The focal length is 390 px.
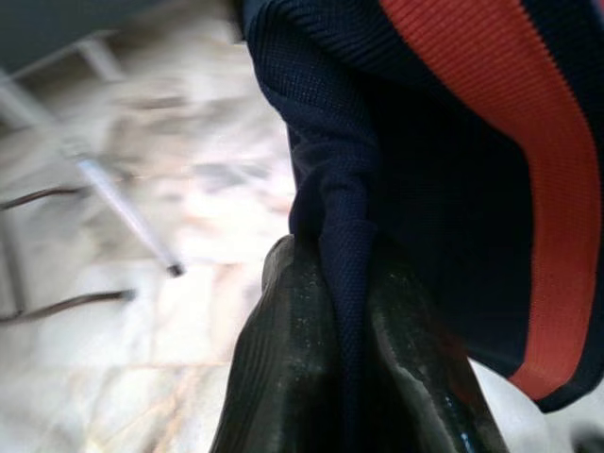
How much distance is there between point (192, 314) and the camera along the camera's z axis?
2.947ft

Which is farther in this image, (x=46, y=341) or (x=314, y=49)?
(x=46, y=341)

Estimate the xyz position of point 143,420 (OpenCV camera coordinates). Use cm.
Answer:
(-34.0, 40.6, 79.1)

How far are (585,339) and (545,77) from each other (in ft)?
0.27

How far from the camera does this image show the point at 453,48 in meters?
0.06

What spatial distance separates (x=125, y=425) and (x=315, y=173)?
918 mm

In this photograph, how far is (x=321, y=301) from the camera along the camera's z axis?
2.34 inches

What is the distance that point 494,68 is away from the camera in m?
0.06

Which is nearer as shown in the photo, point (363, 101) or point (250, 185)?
point (363, 101)

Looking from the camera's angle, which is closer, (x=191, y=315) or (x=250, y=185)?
(x=191, y=315)

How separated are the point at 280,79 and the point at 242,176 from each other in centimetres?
105.6

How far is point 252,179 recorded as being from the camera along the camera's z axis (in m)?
1.09

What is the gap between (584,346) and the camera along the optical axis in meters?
0.11

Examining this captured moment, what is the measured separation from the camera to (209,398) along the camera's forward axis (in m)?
0.79

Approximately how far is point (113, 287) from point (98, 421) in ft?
1.03

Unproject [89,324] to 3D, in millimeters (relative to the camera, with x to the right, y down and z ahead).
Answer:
(-534, 241, 929)

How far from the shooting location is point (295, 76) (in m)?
0.07
